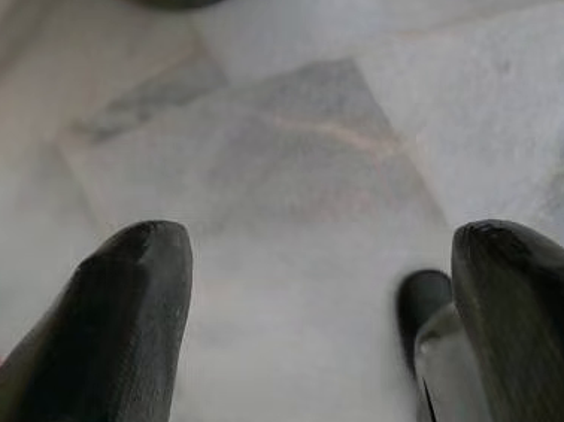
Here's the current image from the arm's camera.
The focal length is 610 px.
[request] Length of the straight line joining the spot at pixel (357, 270) and the spot at pixel (346, 240)? [cm] Format: JSON
[reply] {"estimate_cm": 3.4}
[request] Quick one: depth of the spot at pixel (346, 240)? [cm] Format: JSON
[reply] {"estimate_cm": 65.1}
[request] How far off is the spot at pixel (99, 182) from whoever took this picture? [cm] Format: JSON
[reply] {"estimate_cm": 68.0}
[request] i need the depth for the spot at pixel (531, 128)
[cm] Format: JSON
[reply] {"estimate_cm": 64.0}
[request] If I drew a straight line from the spot at pixel (531, 128) to the spot at pixel (99, 182), how long would it be? [cm] Format: JSON
[reply] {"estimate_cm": 47.6}
